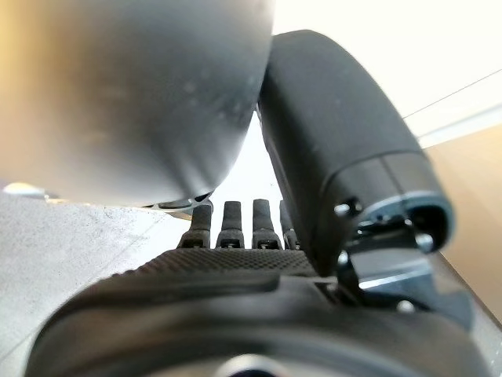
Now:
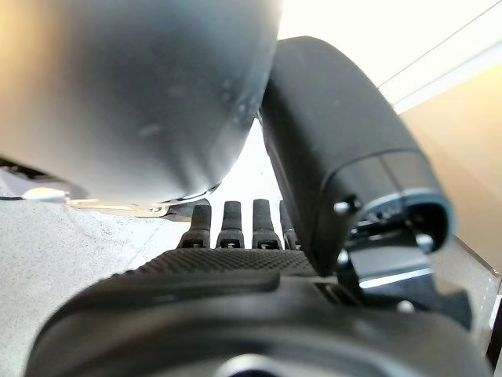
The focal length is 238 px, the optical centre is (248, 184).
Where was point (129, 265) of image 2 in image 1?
[123, 252]
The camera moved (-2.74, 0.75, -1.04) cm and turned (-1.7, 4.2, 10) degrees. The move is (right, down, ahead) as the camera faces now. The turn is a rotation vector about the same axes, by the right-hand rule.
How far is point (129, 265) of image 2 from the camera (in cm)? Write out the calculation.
In image 1: (123, 252)
Lens distortion: small
Without the rotation = (123, 252) rotated by (1.7, -4.2, -10) degrees = (115, 270)
Shift in x = 115 - 129 = -14 px
Pixels from centre = 115 - 248 = -133 px
Depth = (focal length * move right - pixels from centre * move ahead) / shift = (238 * (-2.74) - (-133) * (-1.04)) / (-14) = (-652.12 - 138.32) / (-14) = -790.44 / (-14) = 56.5 cm
